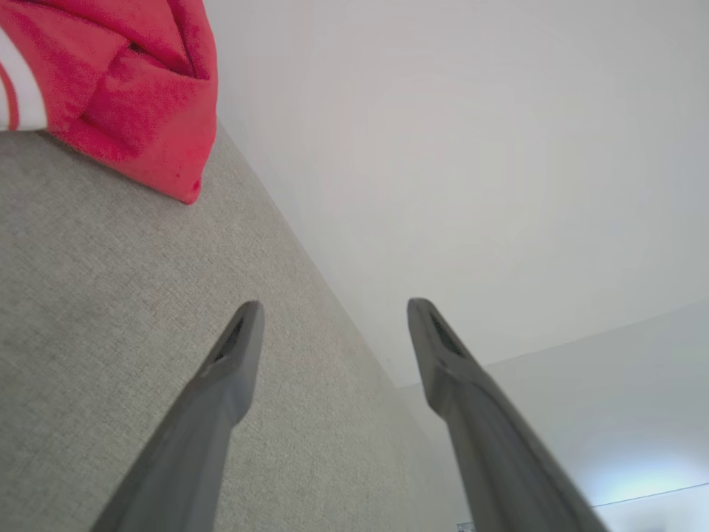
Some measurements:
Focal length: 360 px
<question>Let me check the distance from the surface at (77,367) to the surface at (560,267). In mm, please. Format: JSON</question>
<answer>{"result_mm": 707}</answer>
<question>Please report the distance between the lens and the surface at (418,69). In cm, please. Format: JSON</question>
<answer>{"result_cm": 46.0}</answer>
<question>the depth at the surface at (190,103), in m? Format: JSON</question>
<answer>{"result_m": 0.188}</answer>
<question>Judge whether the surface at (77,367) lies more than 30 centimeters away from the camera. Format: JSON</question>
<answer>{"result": false}</answer>
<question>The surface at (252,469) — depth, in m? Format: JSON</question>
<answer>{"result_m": 0.223}</answer>
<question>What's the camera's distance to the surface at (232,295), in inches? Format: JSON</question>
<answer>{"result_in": 10.4}</answer>
